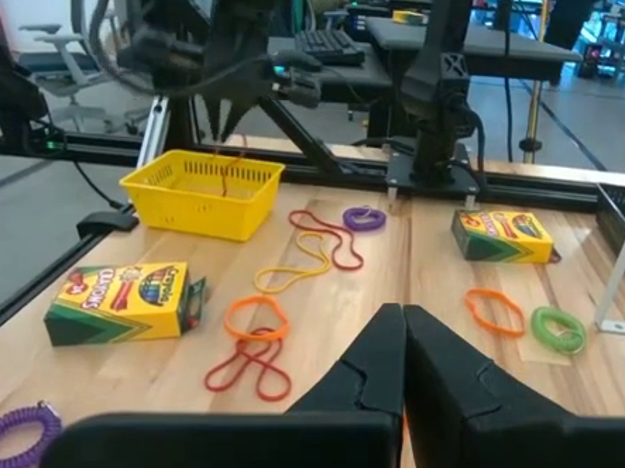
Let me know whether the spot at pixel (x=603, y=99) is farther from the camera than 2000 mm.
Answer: yes
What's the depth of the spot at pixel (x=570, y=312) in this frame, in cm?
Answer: Approximately 41.1 cm.
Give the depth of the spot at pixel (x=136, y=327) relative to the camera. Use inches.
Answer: The depth is 14.9 in.
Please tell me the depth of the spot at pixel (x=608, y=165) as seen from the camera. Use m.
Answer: Somewhere near 2.941 m.
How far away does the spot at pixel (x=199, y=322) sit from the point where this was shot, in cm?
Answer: I'd say 40.3 cm.
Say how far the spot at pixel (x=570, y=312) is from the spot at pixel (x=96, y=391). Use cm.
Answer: roughly 40.7 cm
